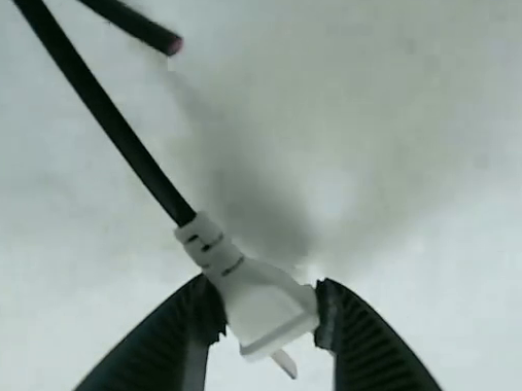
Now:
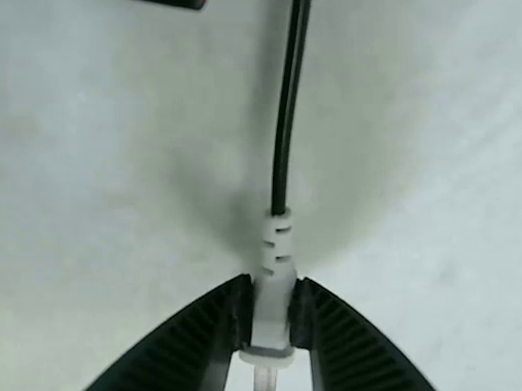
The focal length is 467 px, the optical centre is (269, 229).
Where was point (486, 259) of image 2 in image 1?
hidden
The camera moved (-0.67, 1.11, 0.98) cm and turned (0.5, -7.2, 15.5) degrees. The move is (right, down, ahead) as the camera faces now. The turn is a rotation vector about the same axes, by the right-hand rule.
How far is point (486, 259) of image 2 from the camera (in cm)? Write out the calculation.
Same point in image 1: hidden, so can't triangulate
Depth ≈ 12.7 cm
